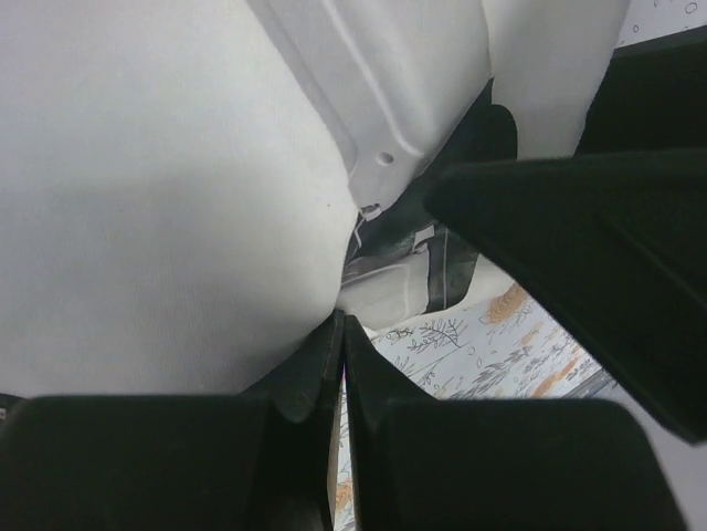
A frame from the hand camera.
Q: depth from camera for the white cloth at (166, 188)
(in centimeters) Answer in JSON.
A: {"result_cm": 9.2}
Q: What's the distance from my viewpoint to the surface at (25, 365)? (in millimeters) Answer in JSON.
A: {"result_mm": 95}
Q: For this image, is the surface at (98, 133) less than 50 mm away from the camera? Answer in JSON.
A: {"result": false}
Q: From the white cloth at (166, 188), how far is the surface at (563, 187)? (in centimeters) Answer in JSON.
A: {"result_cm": 8.5}
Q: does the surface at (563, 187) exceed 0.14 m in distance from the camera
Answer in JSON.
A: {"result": false}
